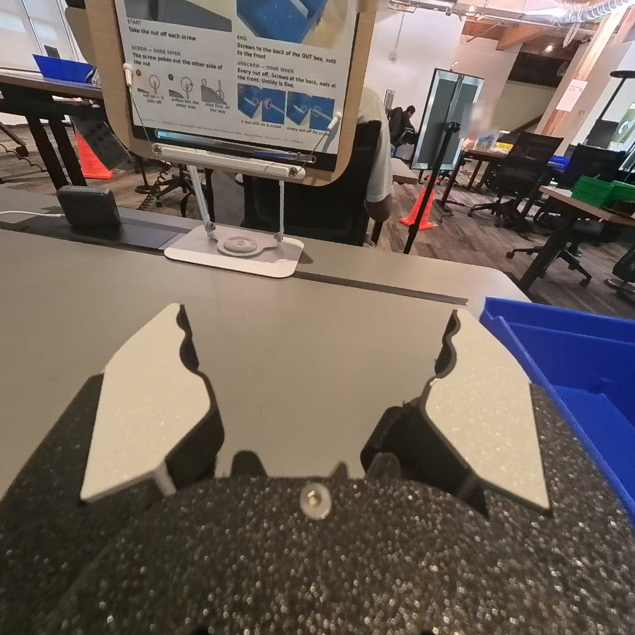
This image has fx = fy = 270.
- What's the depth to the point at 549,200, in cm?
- Approximately 236.2 centimetres.
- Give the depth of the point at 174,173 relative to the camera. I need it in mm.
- Approximately 3633 millimetres.
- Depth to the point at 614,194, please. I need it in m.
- Approximately 1.547 metres.
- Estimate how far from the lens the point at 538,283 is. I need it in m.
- Approximately 2.322 metres.
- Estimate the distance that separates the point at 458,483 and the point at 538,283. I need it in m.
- Approximately 2.971 metres.
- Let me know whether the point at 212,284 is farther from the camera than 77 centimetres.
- Nope.
